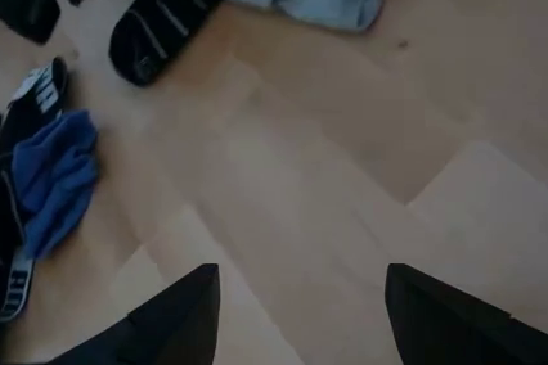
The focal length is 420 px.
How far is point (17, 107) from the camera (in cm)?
36.2
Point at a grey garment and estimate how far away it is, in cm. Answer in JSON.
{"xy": [335, 1], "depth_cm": 22.2}
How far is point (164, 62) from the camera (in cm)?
29.6
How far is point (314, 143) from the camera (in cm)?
22.7
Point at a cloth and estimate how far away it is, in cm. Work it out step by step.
Position in the image: (52, 163)
Edges: (53, 121), (57, 244)
Apparent span = sqrt((57 - 53)^2 + (244 - 121)^2) = 123 px
Physical span ≈ 9.0 cm
Distance from the camera = focal length * physical span / apparent span = 420 * 9.0 / 123 = 30.7 cm
